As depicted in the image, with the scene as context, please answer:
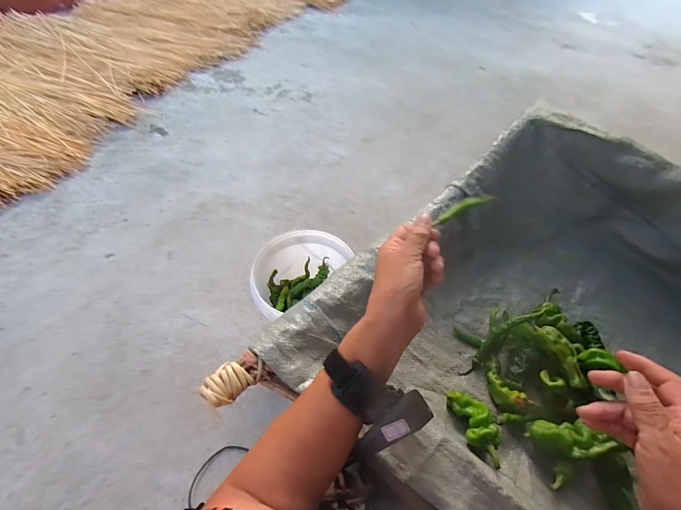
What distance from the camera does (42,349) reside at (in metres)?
0.827

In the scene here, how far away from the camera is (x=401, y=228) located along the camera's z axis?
0.364 m

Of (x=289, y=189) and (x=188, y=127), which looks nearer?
(x=289, y=189)

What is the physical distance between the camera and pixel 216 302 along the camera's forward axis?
3.194 feet

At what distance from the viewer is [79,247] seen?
1047mm

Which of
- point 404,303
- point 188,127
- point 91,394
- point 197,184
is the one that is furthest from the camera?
point 188,127

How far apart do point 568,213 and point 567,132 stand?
132 mm

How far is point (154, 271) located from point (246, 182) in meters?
0.479

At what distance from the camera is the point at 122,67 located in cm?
169.2

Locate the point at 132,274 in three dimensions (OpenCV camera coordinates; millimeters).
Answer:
(-644, 60, 1007)

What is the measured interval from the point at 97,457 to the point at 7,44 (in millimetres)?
2330

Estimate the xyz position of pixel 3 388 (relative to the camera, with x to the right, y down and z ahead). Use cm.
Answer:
(-79.1, 31.3, 76.4)

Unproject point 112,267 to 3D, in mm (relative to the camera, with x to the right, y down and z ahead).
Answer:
(-703, 38, 1004)

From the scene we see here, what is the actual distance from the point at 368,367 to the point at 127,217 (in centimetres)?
116.9

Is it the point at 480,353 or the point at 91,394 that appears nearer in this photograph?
the point at 480,353

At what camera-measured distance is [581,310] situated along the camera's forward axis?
50.3 centimetres

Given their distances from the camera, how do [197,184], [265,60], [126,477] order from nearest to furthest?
[126,477], [197,184], [265,60]

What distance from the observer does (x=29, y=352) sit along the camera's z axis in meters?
0.820

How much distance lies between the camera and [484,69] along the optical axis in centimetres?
205.2

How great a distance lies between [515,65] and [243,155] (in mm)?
1852

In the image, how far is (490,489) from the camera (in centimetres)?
32.9

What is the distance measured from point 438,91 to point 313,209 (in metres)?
1.184
